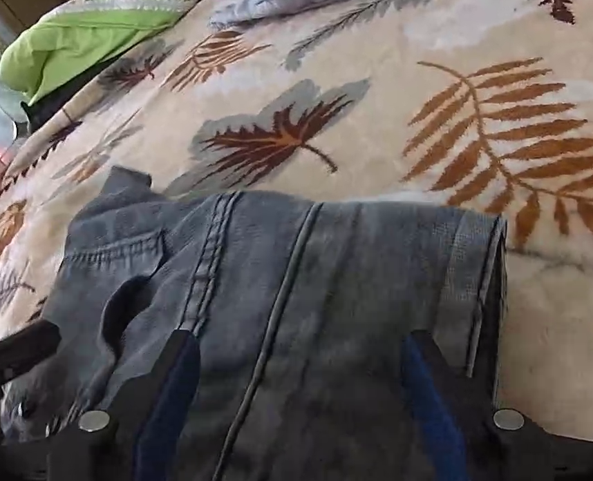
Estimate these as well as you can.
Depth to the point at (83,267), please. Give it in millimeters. 215 mm
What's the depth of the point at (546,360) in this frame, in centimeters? 12.9 cm
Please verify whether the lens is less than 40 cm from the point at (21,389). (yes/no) yes
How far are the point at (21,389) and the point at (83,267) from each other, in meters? 0.078 m
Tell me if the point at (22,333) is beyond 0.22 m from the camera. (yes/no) no
